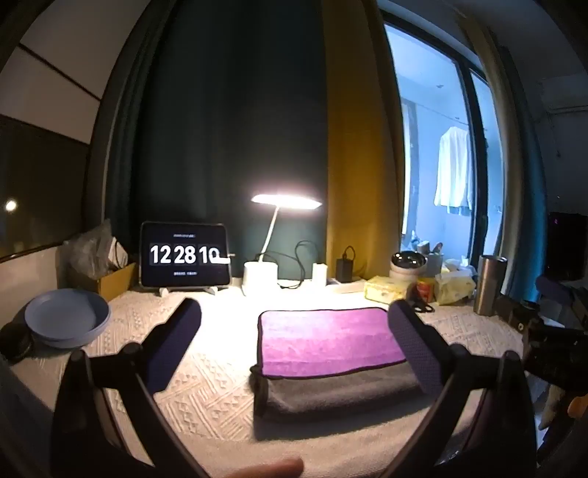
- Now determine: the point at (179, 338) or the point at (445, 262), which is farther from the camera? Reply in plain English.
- Probably the point at (445, 262).
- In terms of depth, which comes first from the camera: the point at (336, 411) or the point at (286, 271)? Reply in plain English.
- The point at (336, 411) is in front.
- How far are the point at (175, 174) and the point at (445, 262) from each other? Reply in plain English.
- I'd say 91.6 centimeters.
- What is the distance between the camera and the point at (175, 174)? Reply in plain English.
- About 57.2 centimeters.
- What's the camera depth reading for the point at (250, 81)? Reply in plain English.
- Approximately 55.8 centimeters.
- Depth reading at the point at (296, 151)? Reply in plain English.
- I'd estimate 61.9 centimeters.
